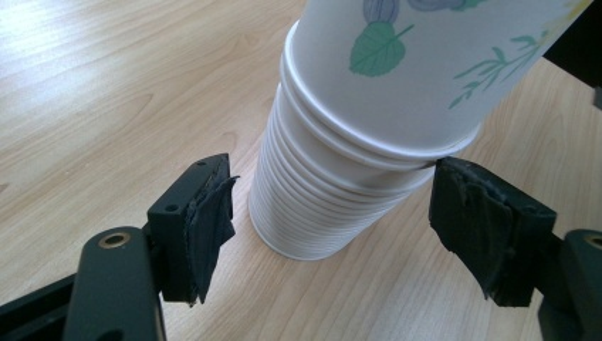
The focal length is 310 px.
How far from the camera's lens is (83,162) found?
0.601ft

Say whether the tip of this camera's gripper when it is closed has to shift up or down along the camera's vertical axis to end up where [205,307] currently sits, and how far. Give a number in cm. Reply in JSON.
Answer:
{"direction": "down", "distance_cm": 6.4}

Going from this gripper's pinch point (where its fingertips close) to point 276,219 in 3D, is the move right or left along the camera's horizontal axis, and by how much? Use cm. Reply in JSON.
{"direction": "left", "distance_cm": 2.2}

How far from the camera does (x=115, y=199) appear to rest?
0.177 meters

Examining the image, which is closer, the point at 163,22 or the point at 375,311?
the point at 375,311

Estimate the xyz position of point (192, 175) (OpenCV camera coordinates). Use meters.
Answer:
(-0.031, 0.001, 0.086)

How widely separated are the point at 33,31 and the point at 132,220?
0.169 metres

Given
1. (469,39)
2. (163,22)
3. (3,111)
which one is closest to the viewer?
(469,39)

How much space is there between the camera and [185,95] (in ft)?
0.744

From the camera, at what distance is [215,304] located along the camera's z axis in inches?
6.42

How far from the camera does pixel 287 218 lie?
0.148 m

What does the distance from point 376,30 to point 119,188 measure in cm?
17.0

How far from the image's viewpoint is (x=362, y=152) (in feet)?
0.328

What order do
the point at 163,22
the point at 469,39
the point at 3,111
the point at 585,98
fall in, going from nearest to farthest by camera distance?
the point at 469,39, the point at 3,111, the point at 163,22, the point at 585,98

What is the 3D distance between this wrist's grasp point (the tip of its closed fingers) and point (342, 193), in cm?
0.7

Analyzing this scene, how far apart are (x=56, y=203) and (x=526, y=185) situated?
349 millimetres

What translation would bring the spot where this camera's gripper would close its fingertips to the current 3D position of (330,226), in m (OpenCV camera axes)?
(0.004, 0.018, 0.028)

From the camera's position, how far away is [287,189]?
13.3 centimetres

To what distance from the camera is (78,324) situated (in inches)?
1.87

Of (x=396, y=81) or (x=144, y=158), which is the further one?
(x=144, y=158)

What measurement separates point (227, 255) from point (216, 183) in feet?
0.328

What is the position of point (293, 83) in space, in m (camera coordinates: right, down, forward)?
(-0.003, -0.029, 0.101)

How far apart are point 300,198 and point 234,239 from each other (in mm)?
72

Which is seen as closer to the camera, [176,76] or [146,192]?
[146,192]

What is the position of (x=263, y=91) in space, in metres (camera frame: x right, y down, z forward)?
(-0.030, -0.064, 0.248)

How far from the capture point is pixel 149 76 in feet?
0.748

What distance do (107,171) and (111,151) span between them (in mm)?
14
